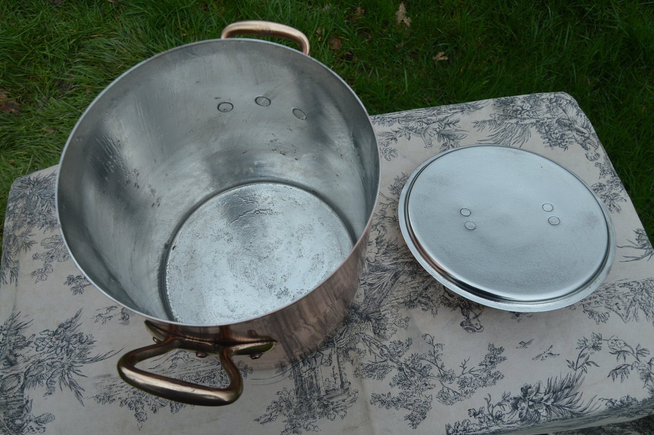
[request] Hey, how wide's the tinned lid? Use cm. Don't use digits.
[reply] twenty-three centimetres
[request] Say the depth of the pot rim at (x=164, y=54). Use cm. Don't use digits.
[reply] fifty-eight centimetres
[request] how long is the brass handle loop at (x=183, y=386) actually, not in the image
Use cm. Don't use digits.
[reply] thirteen centimetres
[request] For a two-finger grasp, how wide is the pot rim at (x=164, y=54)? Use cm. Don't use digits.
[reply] twenty-eight centimetres
